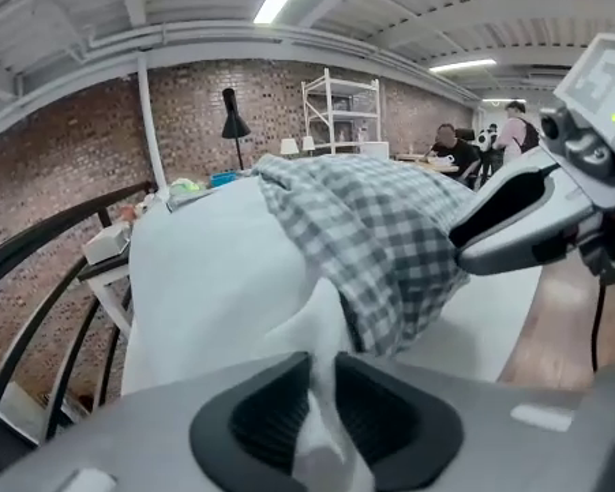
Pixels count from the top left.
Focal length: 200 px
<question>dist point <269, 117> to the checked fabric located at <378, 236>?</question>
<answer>The distance is about 317.3 centimeters.</answer>
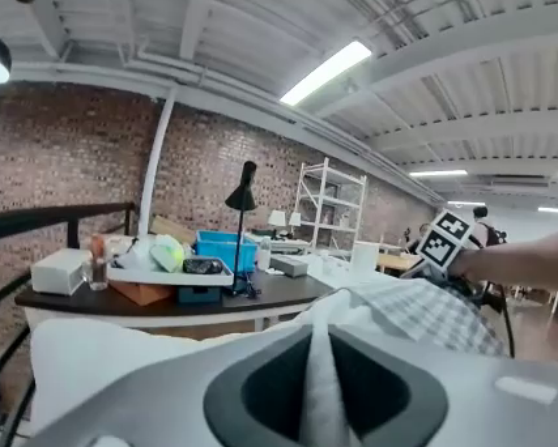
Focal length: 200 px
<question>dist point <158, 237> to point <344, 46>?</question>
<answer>The distance is about 170.1 centimeters.</answer>
